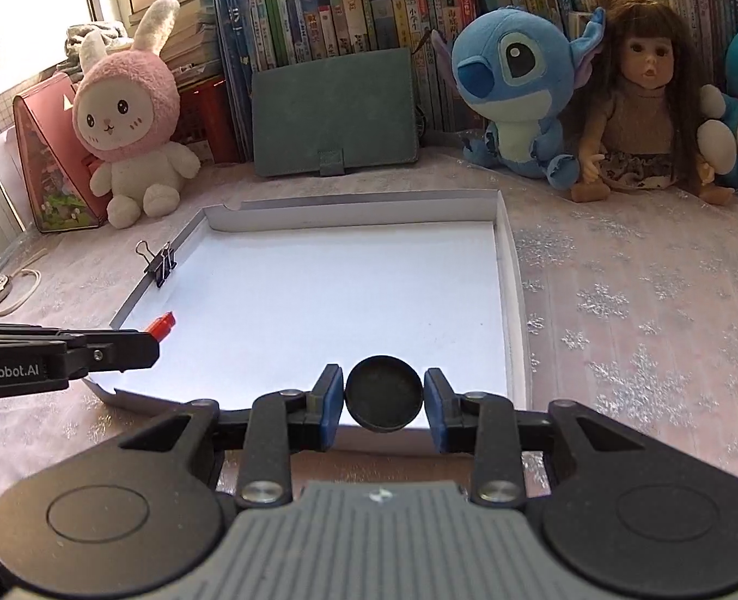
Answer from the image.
Tell me if the doll located at (x=638, y=110) is nearer to the camera than 0.1 metres. Yes or no? No.
For the log: distance between the doll located at (x=638, y=110) and the round black lid located at (x=385, y=394)? Around 0.410 metres.
the depth at the round black lid located at (x=385, y=394)? Around 0.149 metres.
